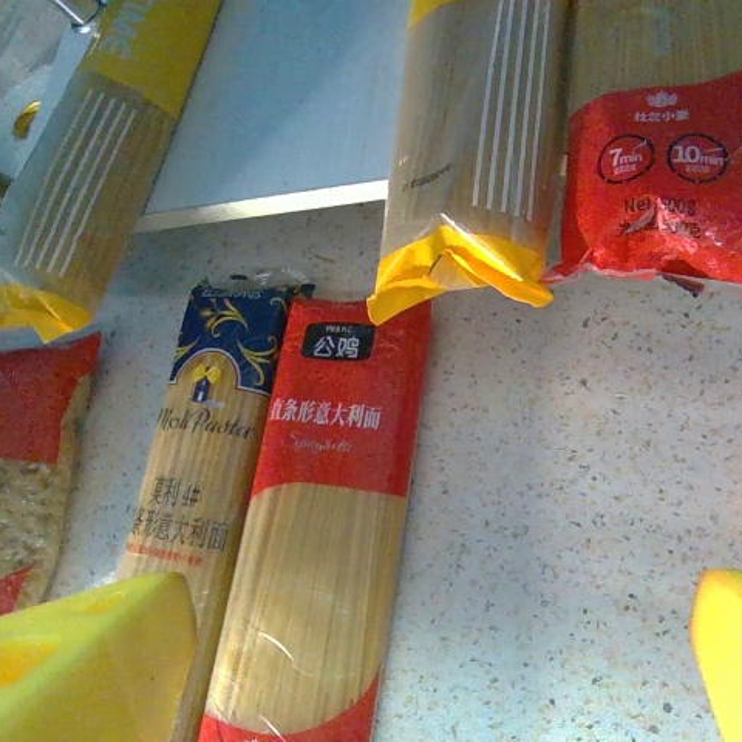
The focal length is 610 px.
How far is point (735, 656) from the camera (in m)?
0.081
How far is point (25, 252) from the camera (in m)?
0.305
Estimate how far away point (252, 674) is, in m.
0.268
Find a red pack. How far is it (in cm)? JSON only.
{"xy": [679, 197], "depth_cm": 20.9}
